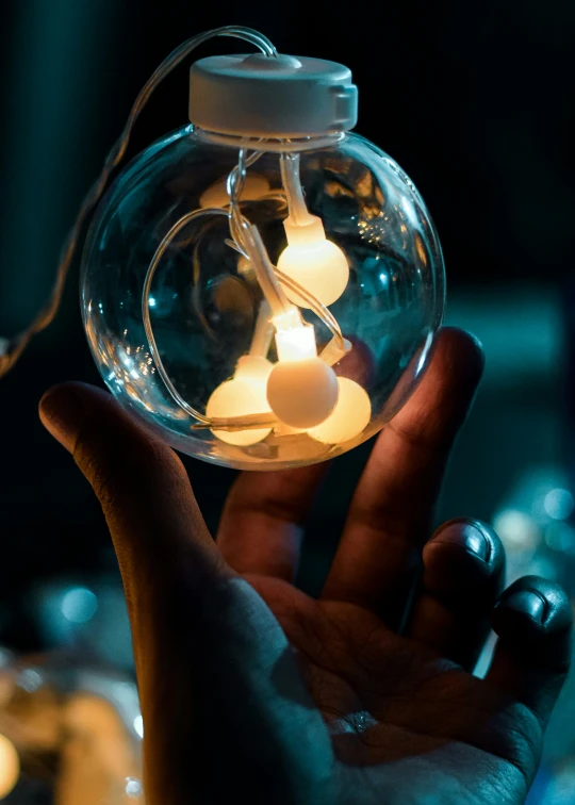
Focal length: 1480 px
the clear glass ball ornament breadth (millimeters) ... 83
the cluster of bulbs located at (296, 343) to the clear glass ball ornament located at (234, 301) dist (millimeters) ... 18
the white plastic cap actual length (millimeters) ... 36
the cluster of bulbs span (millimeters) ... 62
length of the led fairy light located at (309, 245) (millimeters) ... 35
